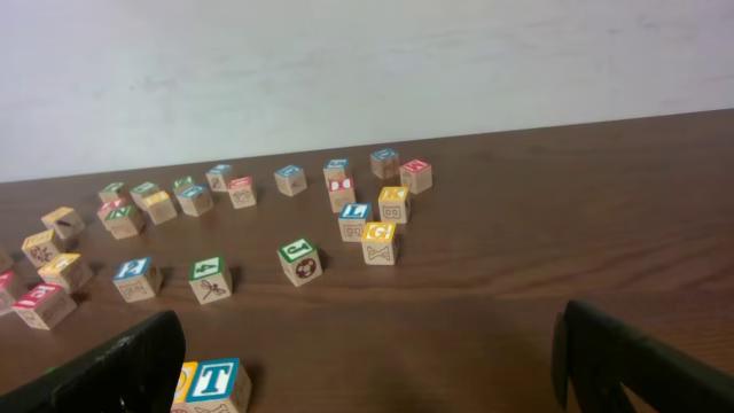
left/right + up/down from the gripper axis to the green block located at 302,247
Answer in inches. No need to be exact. 2 inches left / 4 inches down
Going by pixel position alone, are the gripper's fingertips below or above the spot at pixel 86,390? above
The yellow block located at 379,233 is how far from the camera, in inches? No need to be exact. 14 inches
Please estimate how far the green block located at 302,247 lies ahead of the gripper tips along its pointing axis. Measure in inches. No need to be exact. 9 inches
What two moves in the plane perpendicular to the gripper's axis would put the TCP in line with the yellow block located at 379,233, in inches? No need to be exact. 1 inch right; 4 inches down
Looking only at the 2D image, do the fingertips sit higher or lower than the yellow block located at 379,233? lower
